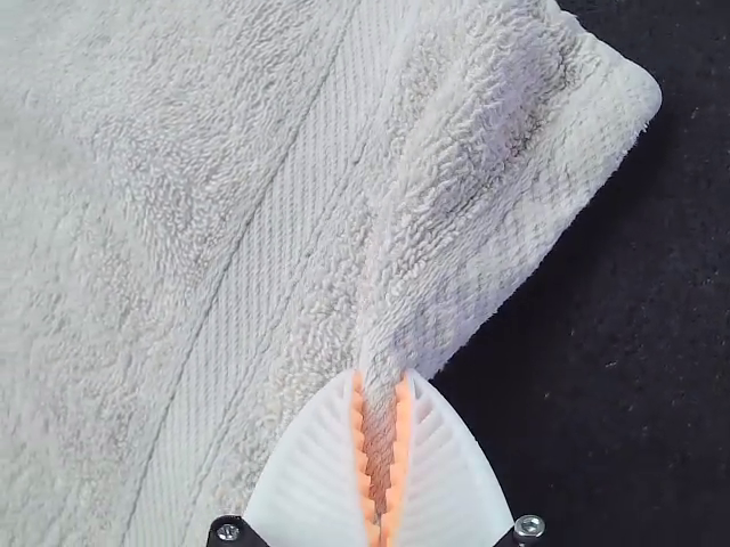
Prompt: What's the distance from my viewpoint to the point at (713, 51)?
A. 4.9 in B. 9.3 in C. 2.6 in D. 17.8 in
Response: A

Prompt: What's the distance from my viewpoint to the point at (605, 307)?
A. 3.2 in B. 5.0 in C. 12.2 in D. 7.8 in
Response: B

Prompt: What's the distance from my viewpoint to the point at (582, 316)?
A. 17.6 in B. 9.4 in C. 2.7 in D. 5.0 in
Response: D

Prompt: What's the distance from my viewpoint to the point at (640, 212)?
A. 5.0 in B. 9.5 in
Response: A

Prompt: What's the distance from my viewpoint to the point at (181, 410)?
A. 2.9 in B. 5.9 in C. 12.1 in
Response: B

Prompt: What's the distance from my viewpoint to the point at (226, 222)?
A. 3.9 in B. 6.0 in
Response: B

